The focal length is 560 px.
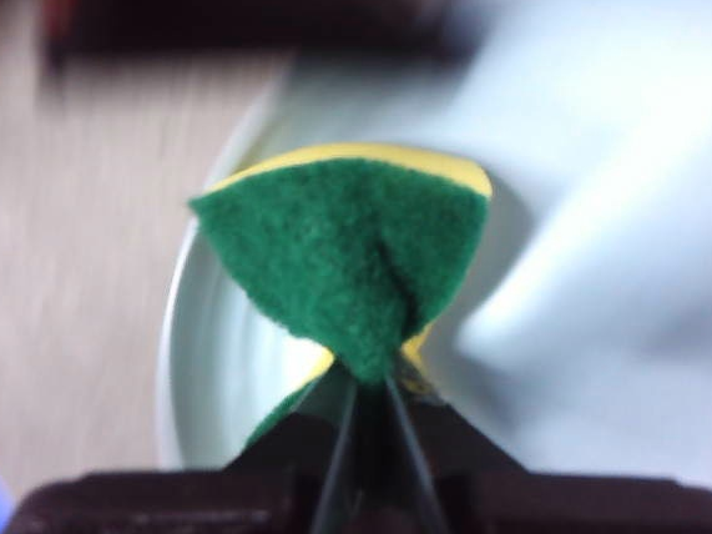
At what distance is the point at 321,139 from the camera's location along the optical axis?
224mm

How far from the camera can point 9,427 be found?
24.3 cm

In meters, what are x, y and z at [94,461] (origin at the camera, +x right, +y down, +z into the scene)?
(-0.105, 0.078, 0.232)

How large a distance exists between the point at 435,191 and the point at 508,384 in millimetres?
83

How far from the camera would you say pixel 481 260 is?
202 millimetres

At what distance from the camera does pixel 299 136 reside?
0.226 meters

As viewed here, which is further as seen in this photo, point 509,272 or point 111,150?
point 111,150

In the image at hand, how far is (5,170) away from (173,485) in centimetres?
26.0

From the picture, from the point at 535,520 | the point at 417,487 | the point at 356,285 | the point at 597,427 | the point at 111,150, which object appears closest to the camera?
the point at 535,520

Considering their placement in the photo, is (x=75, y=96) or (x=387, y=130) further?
(x=75, y=96)

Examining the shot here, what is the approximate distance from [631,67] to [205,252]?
0.174 meters

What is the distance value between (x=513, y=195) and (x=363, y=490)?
0.127 m

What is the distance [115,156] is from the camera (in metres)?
0.254

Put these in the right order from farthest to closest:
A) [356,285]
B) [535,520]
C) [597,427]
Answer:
[597,427], [356,285], [535,520]

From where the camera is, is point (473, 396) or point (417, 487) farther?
point (473, 396)

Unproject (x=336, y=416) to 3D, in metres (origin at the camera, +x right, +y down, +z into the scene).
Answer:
(-0.003, 0.025, 0.097)

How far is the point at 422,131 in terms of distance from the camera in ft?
0.697

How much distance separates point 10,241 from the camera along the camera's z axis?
25.7 cm

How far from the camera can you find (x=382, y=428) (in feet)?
0.371

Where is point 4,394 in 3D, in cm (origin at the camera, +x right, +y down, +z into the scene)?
(-14.9, 5.4, 24.5)

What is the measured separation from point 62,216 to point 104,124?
1.79 inches

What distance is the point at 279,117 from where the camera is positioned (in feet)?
0.740

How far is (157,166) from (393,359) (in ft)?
0.553
